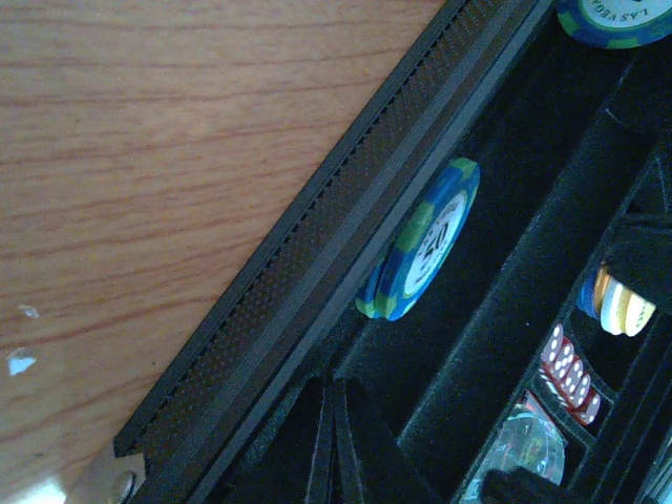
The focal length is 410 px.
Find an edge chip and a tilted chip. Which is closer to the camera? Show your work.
Edge chip: at (614, 19), depth ≈ 12.1 cm
Tilted chip: at (420, 242), depth ≈ 7.8 cm
Depths: 7.8 < 12.1
Answer: tilted chip
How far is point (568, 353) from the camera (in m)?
0.16
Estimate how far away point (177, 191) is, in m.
0.08
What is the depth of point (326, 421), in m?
0.07
